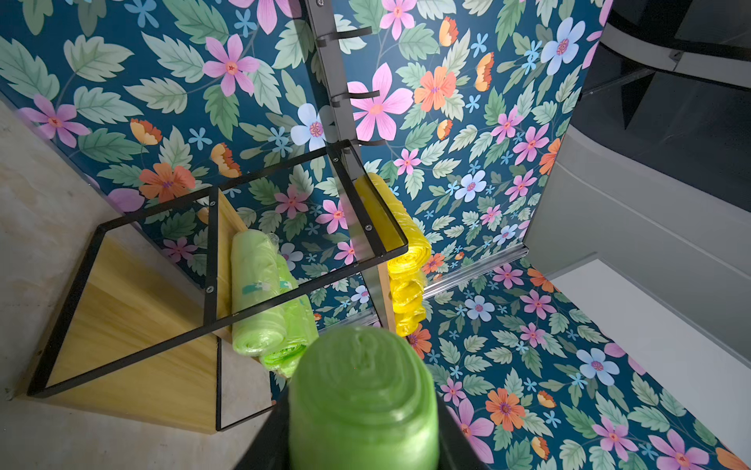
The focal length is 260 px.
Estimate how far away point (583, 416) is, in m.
0.64
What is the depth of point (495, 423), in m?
0.67
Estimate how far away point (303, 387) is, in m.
0.07
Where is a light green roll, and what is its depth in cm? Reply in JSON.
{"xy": [363, 408], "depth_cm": 6.4}
